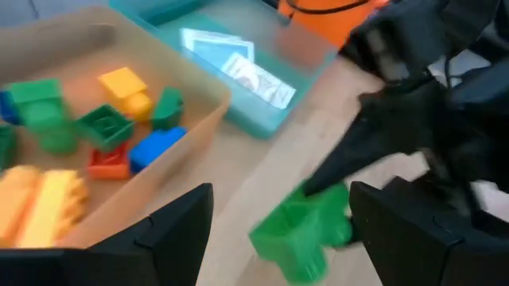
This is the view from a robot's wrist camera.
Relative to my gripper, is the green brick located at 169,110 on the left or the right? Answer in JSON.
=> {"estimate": "left"}
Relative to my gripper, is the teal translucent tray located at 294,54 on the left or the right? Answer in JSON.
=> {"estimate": "right"}
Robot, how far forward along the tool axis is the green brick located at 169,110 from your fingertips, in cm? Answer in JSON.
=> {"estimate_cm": 16.1}
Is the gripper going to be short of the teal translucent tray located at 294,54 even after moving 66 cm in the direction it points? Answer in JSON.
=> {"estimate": false}
